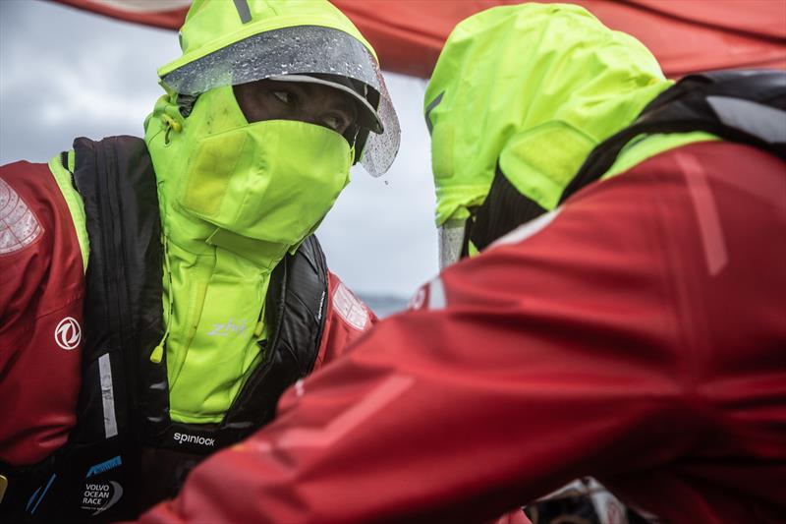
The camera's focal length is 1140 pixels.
**Question:** What's the camera's distance to the face mask seen at (247, 173)?
A) 124 cm B) 60 cm C) 86 cm D) 178 cm
**Answer:** A

**Question:** What's the z-distance of the wet cap visor seen at (297, 63) from the camera?
A) 83 cm B) 121 cm C) 57 cm
**Answer:** B

**Question:** Check whether the distance from the camera to the sponsor patch seen at (350, 308) exceeds 100 cm.
A) No B) Yes
**Answer:** B

**Question:** nearer the camera? the spot at (196, 292) or the spot at (512, 81)
A) the spot at (512, 81) B) the spot at (196, 292)
**Answer:** A

**Question:** Camera distance of the spot at (299, 312)?
A) 275 cm B) 191 cm C) 133 cm
**Answer:** C

**Question:** Estimate the true distance between the wet cap visor seen at (297, 63) and the sponsor patch seen at (350, 308).
A) 53 cm B) 37 cm C) 77 cm D) 112 cm
**Answer:** B

**Question:** The spot at (299, 200) is how far from the camera?
A) 60 cm B) 127 cm
**Answer:** B

**Question:** Measure the face mask seen at (247, 173) to the spot at (299, 312), straight line.
A) 19 cm B) 28 cm C) 43 cm
**Answer:** A

